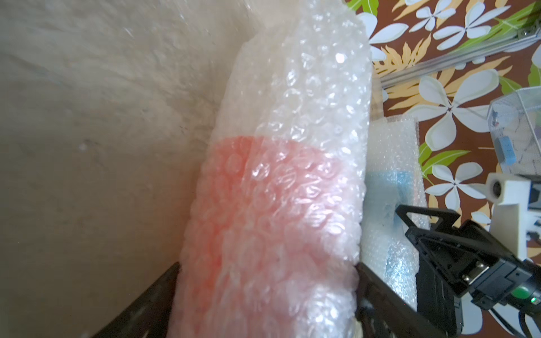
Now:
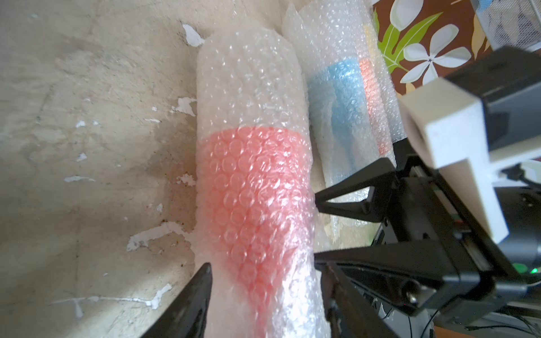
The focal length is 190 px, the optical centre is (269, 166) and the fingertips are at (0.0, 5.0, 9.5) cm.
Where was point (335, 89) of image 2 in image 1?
[399, 190]
